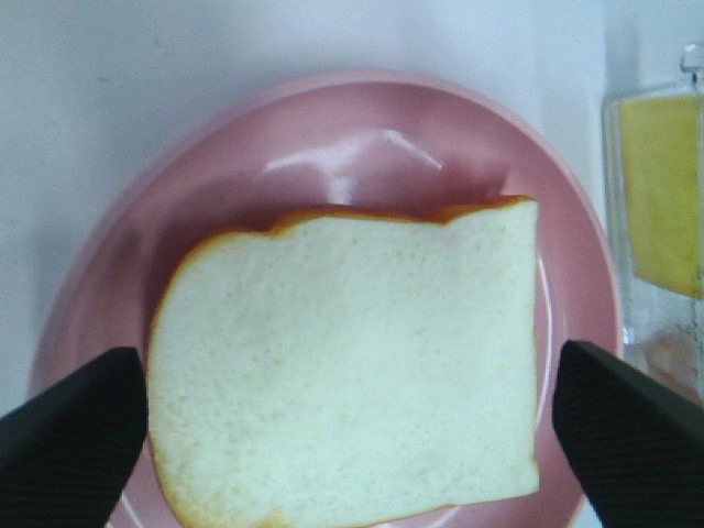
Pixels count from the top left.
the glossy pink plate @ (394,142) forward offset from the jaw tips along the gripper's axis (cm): 8
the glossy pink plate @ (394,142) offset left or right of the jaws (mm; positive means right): 16
